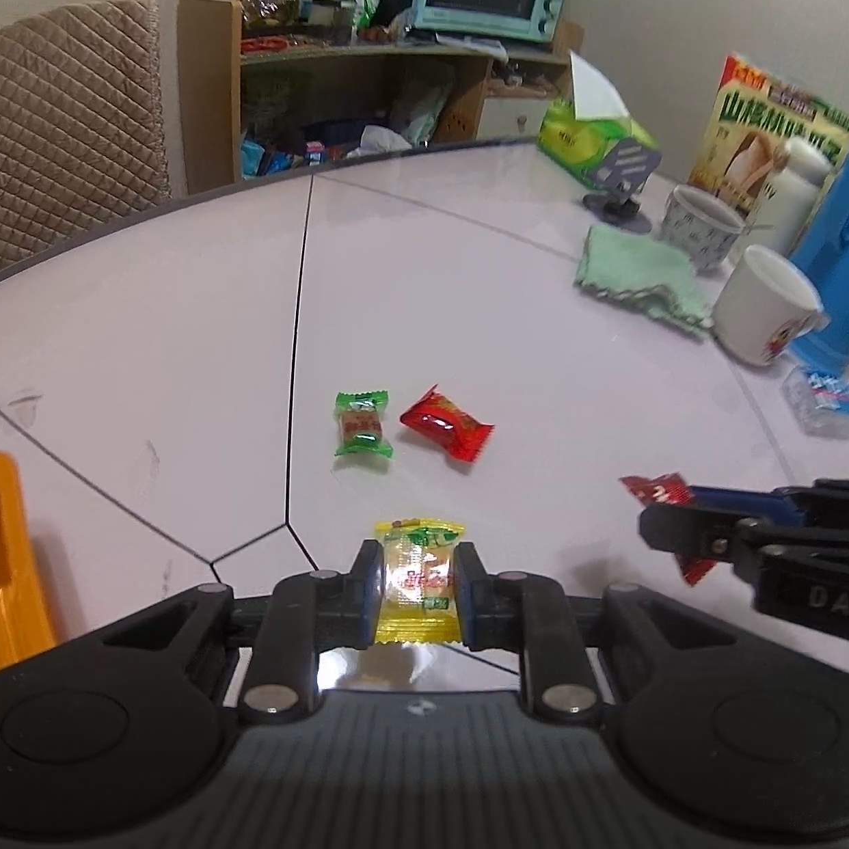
the padded chair range from camera - 0.618m
the bright red candy at (446,425) aperture needed - 0.025m
further back: the green candy at (363,423) or the yellow candy at (418,577) - the green candy
length (the bright red candy at (446,425)) - 0.047m
depth order the green cloth vs the bright red candy at (446,425) - farther - the green cloth
